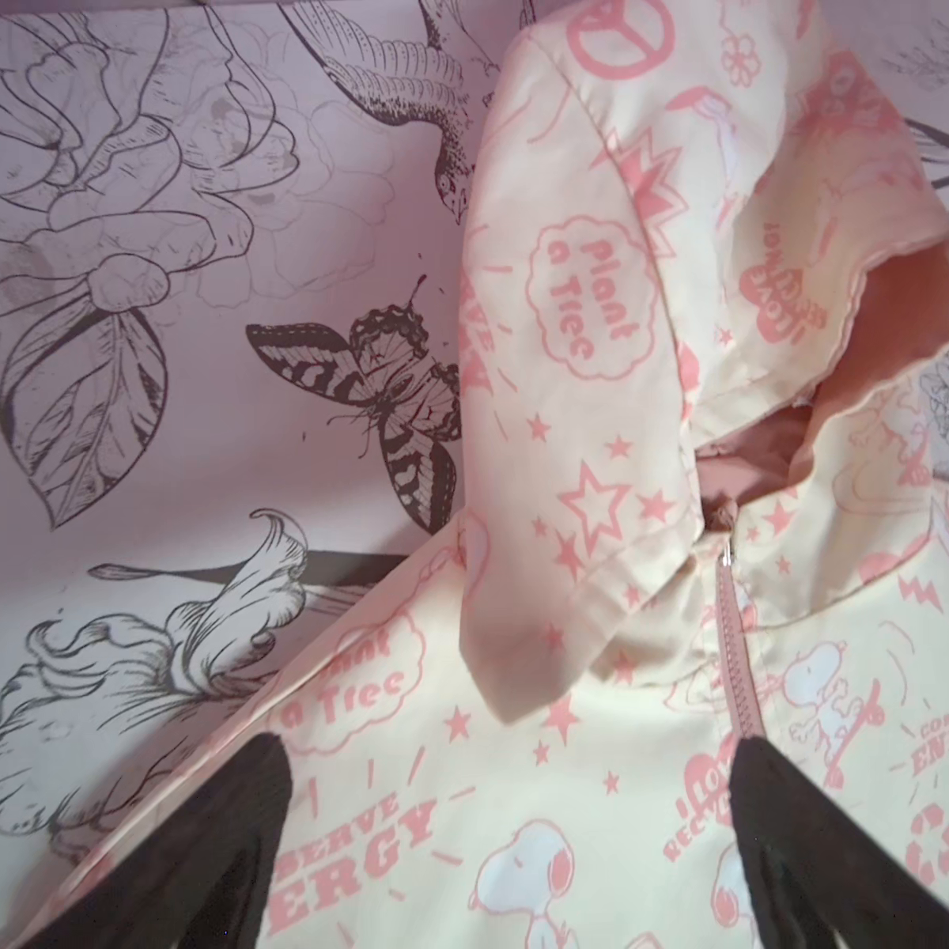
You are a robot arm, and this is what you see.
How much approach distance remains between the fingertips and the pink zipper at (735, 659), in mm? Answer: 94 mm
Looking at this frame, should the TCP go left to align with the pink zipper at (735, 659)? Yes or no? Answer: no
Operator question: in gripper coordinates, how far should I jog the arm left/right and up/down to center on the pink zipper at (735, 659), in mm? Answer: 87 mm right, then 72 mm down
